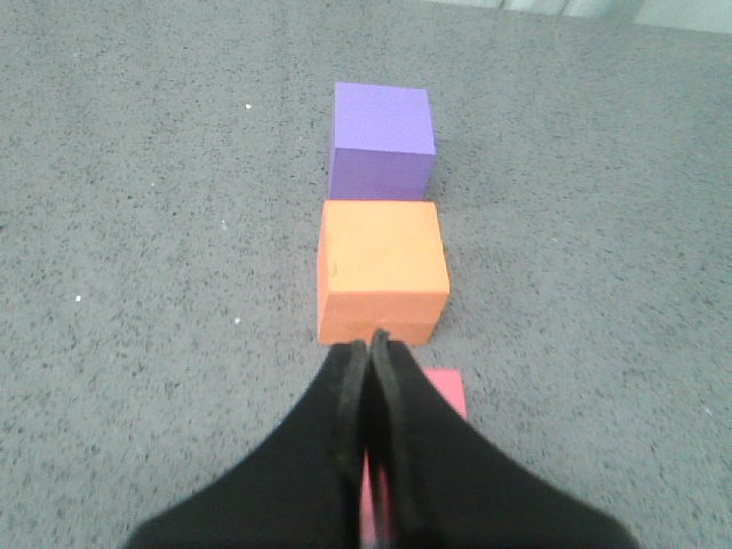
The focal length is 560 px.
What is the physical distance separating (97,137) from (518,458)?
339 mm

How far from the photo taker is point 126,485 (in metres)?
0.264

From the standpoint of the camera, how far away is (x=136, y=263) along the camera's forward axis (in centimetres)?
33.5

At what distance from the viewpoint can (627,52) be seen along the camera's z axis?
1.781ft

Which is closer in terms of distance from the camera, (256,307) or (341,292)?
(341,292)

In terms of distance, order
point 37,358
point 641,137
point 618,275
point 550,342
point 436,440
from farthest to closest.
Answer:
1. point 641,137
2. point 618,275
3. point 550,342
4. point 37,358
5. point 436,440

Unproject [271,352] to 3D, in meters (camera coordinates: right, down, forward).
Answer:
(-0.053, 0.058, 0.312)

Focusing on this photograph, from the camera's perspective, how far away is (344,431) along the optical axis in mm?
82

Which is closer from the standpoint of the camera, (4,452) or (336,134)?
(4,452)

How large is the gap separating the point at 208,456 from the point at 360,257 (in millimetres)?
122

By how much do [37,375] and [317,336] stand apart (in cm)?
14.4

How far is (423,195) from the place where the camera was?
36.8 centimetres

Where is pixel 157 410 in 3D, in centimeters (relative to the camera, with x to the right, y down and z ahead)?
(-10.6, 8.1, 28.6)

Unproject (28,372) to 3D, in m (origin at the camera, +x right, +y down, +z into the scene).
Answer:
(-0.173, 0.063, 0.289)

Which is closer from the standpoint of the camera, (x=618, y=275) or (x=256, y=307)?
(x=256, y=307)

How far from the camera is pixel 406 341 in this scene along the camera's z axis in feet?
1.051

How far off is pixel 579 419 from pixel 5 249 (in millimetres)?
342

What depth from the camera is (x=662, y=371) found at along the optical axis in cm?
33.7

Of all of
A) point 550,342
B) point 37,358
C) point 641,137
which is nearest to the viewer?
point 37,358

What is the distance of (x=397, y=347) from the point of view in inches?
4.59

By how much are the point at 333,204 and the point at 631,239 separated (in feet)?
0.742

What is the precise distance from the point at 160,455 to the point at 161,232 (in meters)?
0.138

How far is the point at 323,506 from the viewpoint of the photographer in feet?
0.206
